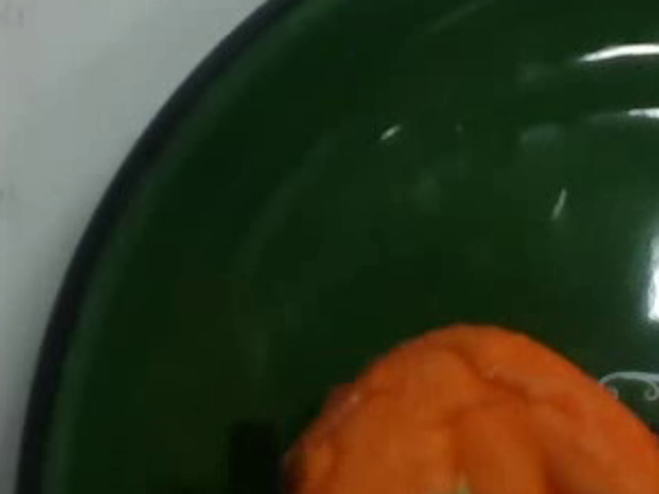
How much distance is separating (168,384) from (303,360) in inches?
1.00

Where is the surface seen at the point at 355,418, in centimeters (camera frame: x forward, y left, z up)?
(20.4, -0.4, -2.7)

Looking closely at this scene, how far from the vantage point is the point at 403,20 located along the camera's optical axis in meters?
0.237

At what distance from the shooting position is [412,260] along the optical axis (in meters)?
0.240

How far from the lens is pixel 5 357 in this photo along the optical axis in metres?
0.238

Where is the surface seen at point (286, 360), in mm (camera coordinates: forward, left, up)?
(235, 8, -20)

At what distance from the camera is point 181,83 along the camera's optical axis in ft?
0.770

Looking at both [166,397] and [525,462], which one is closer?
[525,462]

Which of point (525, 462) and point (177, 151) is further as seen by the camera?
point (177, 151)

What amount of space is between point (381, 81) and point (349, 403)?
0.209ft

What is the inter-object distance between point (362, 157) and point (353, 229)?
0.013 meters

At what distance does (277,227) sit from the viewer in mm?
237

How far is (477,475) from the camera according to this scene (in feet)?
0.633

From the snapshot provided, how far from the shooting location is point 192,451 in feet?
0.738

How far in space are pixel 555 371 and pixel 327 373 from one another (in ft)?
0.159

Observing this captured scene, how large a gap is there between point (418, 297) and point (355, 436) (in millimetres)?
44

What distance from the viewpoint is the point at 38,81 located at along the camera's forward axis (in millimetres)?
249

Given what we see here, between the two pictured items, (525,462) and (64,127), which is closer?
(525,462)

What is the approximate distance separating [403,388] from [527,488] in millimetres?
25

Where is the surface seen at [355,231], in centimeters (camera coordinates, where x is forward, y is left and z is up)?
(24.1, -0.5, 0.3)

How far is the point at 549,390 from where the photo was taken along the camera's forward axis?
7.77 inches
